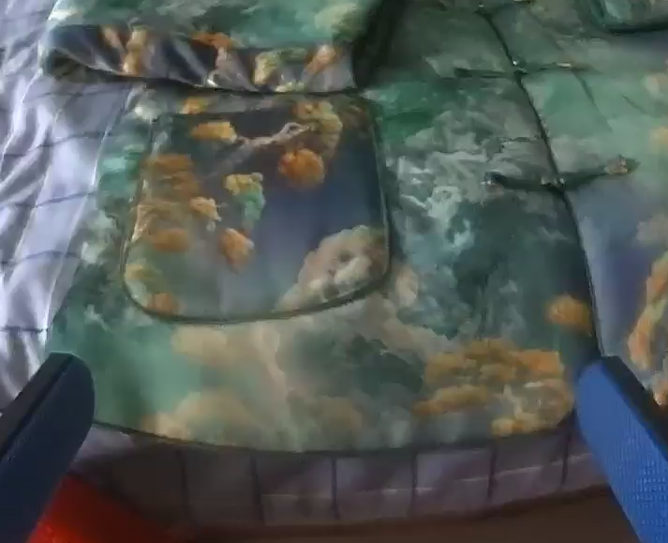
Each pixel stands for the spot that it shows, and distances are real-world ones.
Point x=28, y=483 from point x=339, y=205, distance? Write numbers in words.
twenty-three centimetres
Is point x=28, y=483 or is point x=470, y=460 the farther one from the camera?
point x=470, y=460
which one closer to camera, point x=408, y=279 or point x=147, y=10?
point x=408, y=279
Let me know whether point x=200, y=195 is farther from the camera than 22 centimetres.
yes
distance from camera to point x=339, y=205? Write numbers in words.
twenty-nine centimetres
